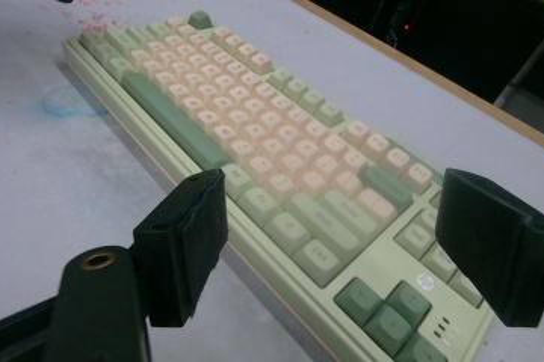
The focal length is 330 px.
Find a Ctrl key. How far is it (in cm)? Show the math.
Location: (315, 258)
Edges: (303, 248), (332, 276)
Span in pixels = sqrt((332 - 303)^2 + (276 - 248)^2) = 40 px
Physical span: about 2.1 cm
Depth = focal length * physical span / span in pixels = 330 * 2.1 / 40 = 17.3 cm
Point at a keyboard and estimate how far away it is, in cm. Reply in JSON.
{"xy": [334, 192], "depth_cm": 20.6}
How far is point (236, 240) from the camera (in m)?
0.186
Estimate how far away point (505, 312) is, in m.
0.073
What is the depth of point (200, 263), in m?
0.077
